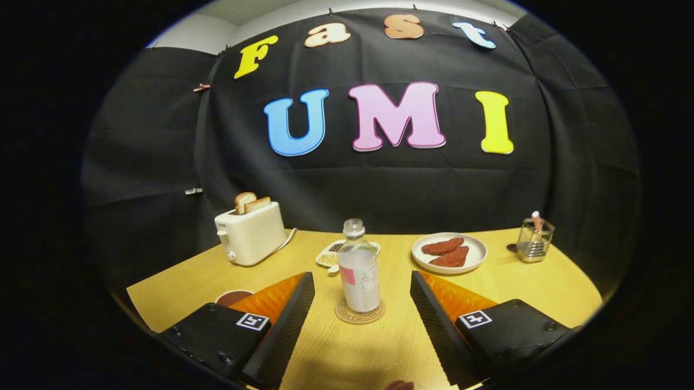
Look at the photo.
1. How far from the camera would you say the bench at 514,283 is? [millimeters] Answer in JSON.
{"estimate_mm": 263}
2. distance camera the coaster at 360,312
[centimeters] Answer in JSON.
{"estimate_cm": 26.4}
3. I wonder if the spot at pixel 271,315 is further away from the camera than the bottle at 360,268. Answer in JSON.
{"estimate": false}
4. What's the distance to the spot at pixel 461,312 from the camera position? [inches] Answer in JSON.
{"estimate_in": 2.8}
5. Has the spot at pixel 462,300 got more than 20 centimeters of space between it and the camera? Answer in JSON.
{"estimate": false}
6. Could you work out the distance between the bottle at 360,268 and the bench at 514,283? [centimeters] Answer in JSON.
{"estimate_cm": 36.5}
